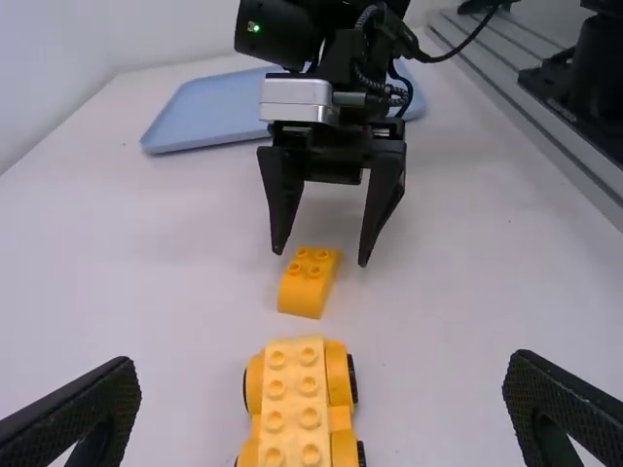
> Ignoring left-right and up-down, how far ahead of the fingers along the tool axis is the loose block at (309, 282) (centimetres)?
15
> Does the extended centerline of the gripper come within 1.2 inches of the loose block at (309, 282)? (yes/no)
No.
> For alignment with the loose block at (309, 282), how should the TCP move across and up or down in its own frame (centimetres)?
left 1 / down 7
